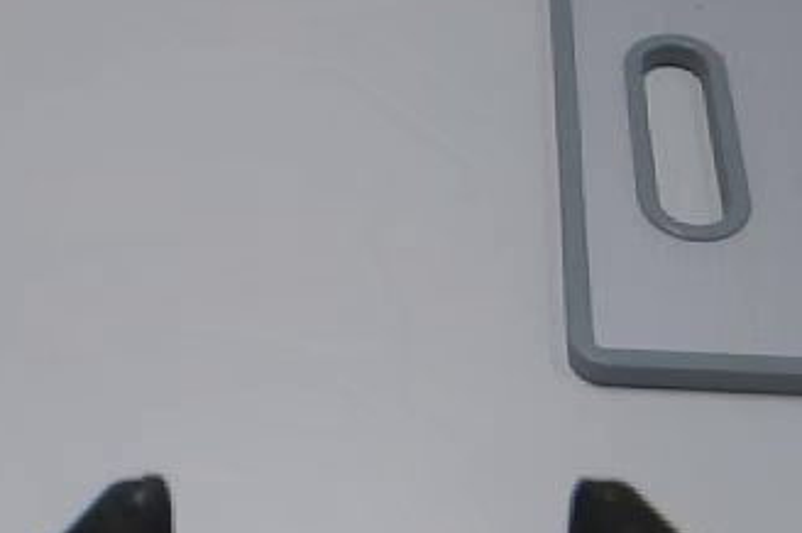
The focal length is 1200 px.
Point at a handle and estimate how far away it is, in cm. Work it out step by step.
Pixel: (683, 52)
Edge pixels: (634, 146), (737, 129)
Span in pixels = sqrt((737 - 634)^2 + (146 - 129)^2) = 104 px
True span: about 4.0 cm
Depth = focal length * true span / span in pixels = 1200 * 4.0 / 104 = 46.2 cm
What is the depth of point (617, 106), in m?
0.474
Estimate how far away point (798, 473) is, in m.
0.375
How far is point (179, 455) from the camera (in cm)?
39.0
